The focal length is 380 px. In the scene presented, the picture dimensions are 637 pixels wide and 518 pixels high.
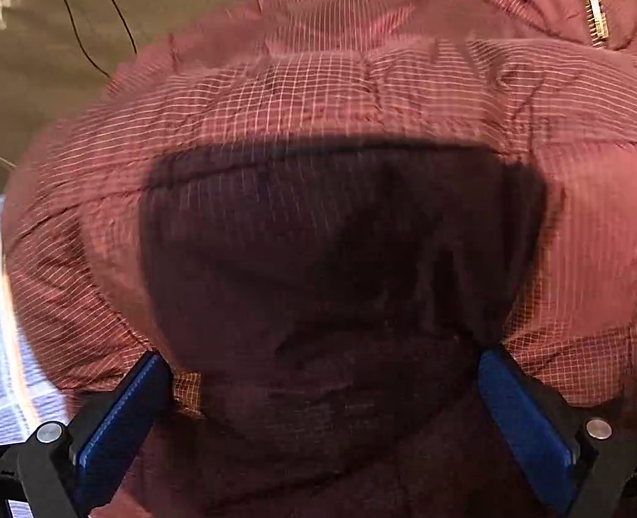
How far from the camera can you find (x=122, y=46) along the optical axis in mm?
637

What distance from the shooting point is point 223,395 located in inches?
4.46

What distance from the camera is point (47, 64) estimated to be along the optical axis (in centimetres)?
53.4

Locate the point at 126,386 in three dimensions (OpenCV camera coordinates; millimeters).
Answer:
(-52, 36, 89)

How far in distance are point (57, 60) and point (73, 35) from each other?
0.200 feet

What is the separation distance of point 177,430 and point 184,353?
0.089 feet

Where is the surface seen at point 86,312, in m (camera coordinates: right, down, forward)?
(-0.083, 0.020, 0.115)

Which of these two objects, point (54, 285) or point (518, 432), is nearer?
point (518, 432)

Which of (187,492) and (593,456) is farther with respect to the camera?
(187,492)

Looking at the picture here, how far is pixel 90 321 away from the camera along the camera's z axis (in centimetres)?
11.6

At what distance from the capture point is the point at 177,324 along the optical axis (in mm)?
111

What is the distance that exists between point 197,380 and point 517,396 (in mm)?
97

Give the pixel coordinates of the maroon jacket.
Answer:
(386, 122)

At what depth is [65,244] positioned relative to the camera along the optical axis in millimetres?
109

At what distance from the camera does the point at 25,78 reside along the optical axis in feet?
1.68

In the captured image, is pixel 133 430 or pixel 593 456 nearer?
pixel 593 456

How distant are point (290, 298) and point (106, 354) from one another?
75 mm

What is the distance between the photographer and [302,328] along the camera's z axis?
0.10 m
